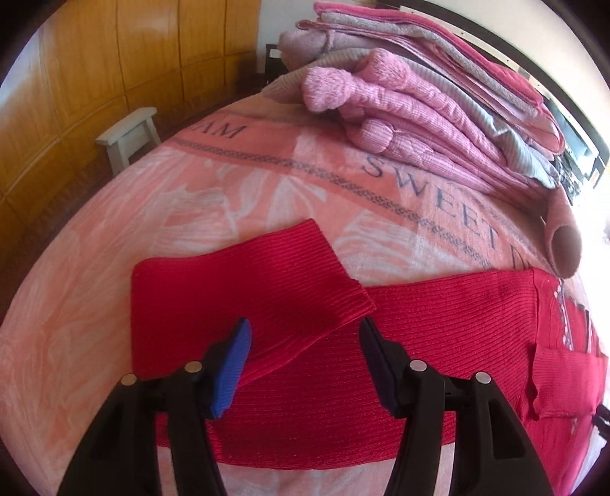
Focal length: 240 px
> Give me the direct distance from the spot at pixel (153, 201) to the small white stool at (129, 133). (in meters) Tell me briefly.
About 0.957 m, straight-line.
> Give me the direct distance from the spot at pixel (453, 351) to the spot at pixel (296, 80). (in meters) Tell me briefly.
About 0.331 m, straight-line.
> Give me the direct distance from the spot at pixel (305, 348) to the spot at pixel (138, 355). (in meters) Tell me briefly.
About 0.104 m, straight-line.
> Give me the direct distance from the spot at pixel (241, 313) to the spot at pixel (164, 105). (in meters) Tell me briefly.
About 1.465 m, straight-line.
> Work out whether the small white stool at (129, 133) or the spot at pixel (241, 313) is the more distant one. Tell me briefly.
The small white stool at (129, 133), by depth.
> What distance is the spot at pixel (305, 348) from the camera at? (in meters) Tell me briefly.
0.126 m, roughly.
